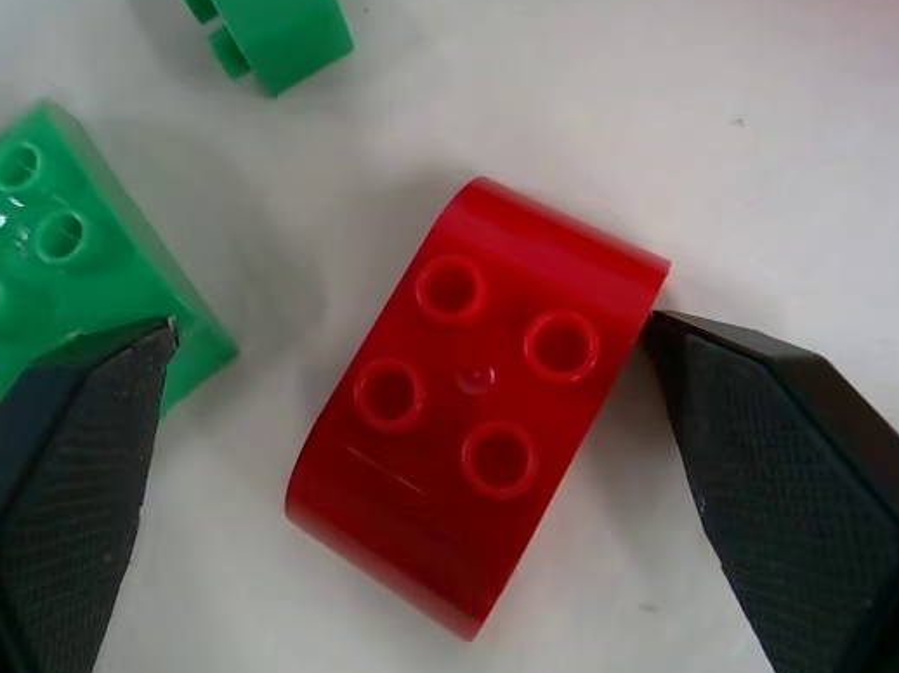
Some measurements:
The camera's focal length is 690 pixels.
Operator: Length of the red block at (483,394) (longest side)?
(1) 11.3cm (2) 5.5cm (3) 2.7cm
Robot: 2
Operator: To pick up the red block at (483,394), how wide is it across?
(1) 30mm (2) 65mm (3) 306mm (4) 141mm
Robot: 1
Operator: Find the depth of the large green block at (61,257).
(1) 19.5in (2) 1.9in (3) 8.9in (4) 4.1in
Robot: 4
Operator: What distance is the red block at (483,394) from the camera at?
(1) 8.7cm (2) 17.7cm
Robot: 1
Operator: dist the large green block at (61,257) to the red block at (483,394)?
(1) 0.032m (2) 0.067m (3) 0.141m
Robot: 2
